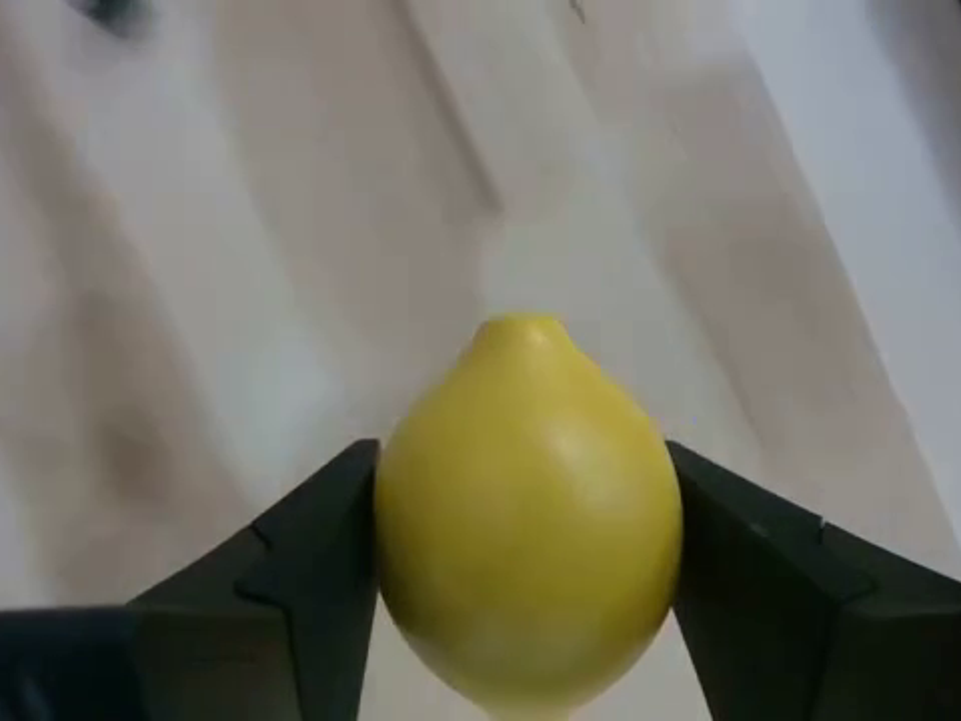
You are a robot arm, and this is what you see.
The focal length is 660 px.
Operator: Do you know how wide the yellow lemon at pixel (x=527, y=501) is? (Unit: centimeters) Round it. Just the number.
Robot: 4
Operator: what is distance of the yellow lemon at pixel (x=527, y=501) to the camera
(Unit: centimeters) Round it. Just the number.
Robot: 8
